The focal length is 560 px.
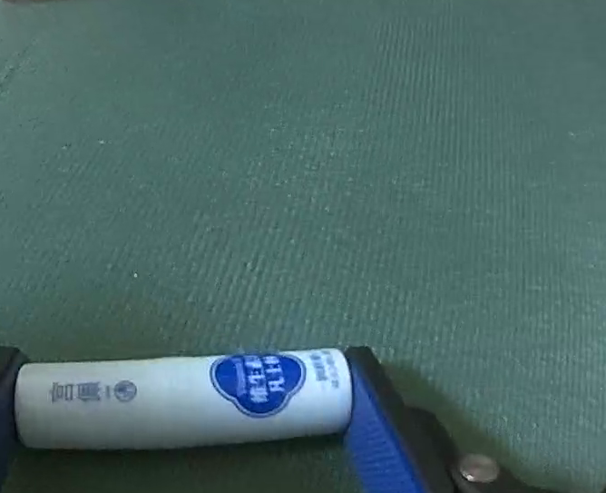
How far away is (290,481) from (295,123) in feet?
0.357

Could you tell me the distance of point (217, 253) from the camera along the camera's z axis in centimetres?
14.4

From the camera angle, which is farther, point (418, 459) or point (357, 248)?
point (357, 248)

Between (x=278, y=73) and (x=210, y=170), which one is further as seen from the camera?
(x=278, y=73)

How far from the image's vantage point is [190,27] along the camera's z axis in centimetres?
19.6

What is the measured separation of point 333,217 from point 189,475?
0.262ft

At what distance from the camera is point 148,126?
0.540ft

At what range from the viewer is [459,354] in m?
0.140

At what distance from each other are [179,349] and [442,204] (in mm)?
90

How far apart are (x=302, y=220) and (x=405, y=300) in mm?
36

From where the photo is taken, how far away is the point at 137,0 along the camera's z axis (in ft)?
0.660

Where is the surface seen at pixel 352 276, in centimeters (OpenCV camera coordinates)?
(1.3, 0.8, 14.7)

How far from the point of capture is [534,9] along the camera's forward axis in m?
0.254

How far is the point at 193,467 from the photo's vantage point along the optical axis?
0.371 feet

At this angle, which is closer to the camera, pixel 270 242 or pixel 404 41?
pixel 270 242

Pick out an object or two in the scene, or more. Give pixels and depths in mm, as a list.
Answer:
- blue label [259, 384]: 109 mm

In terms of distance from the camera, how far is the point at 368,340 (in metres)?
0.138

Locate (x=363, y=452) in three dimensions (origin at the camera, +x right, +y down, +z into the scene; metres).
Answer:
(0.013, 0.040, 0.105)
